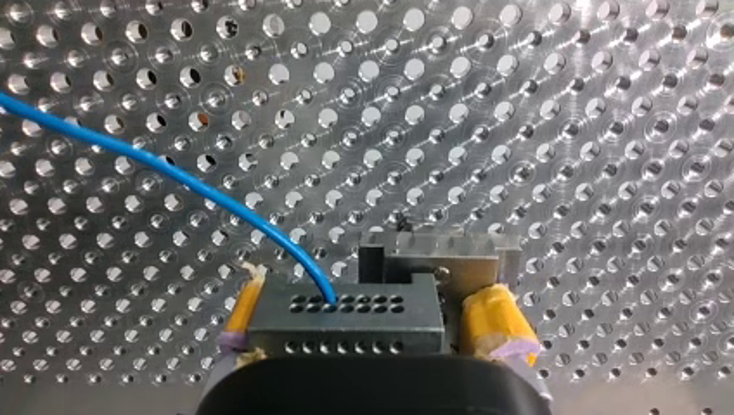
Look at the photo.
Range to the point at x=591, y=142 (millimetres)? about 238 mm
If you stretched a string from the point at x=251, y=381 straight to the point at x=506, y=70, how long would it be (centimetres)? about 18.8 cm
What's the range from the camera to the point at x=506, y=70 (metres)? about 0.226 m
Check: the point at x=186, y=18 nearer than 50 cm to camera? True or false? true
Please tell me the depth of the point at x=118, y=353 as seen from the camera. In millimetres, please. about 300 mm
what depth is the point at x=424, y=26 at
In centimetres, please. about 22.0 cm
